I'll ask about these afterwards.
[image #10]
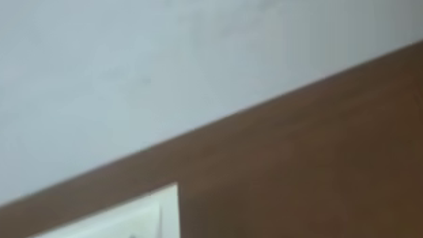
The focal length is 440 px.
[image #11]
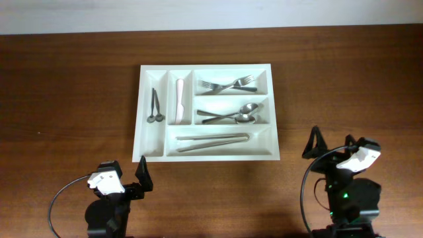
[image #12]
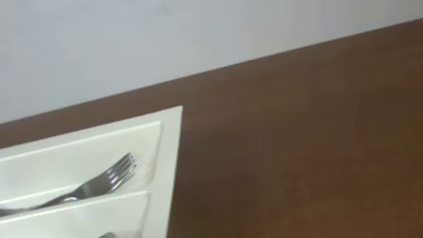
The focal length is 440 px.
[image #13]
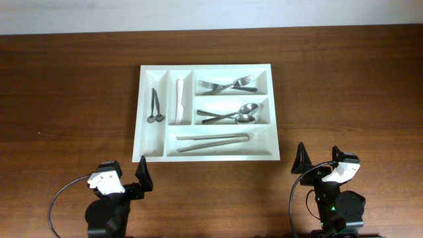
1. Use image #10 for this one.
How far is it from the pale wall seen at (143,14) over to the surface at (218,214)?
27.0 centimeters
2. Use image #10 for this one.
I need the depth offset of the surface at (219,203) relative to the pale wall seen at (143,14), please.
-8.3 centimeters
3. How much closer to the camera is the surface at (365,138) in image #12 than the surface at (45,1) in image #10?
15.9 centimeters
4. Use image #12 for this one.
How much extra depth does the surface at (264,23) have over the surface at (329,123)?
16.4 centimeters
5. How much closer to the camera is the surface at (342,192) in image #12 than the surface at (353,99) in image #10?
20.3 centimeters
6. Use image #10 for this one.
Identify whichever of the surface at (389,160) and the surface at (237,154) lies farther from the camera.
the surface at (237,154)
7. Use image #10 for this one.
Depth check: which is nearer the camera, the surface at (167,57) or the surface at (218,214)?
the surface at (218,214)
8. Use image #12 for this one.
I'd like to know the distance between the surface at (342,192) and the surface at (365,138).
7.3 centimeters
